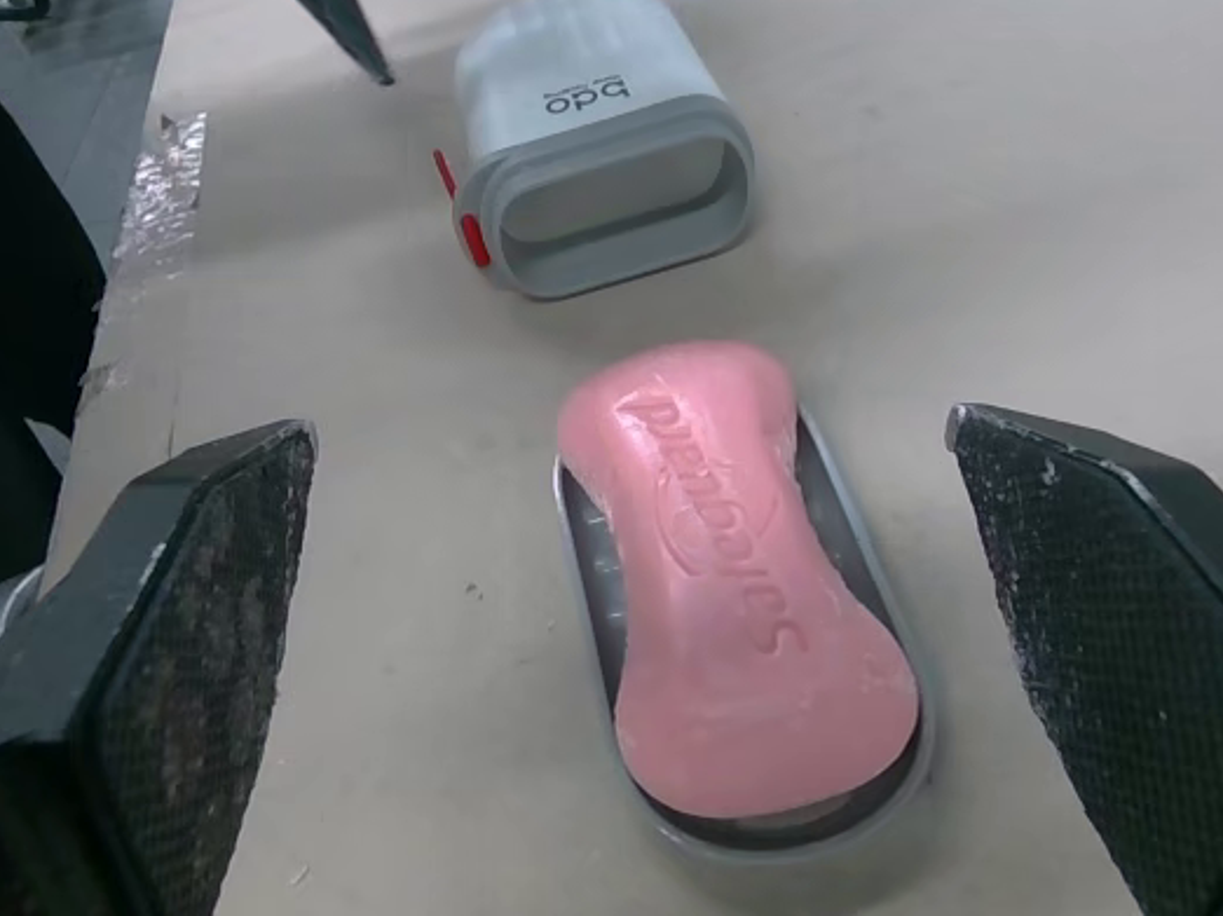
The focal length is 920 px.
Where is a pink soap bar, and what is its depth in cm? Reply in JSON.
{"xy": [769, 694], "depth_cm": 13.7}
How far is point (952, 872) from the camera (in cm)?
14.5
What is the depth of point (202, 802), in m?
0.068
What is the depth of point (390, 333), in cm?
23.8
